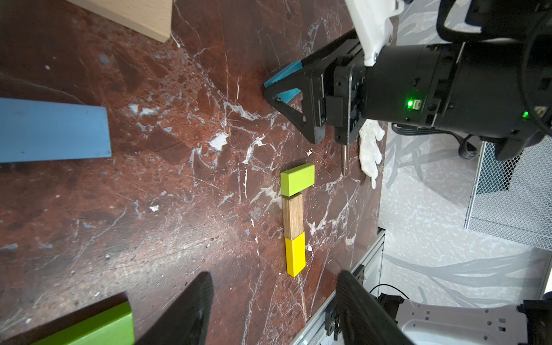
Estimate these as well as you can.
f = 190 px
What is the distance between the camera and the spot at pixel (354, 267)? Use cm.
The depth is 53.1 centimeters.
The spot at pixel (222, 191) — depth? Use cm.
20.1 centimeters, roughly.
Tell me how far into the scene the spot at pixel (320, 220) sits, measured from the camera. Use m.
0.359 meters from the camera.
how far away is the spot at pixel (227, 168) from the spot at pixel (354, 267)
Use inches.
That's roughly 19.3 inches.
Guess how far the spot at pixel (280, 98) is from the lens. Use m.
0.214 meters.
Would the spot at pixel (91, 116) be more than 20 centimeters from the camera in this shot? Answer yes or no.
no
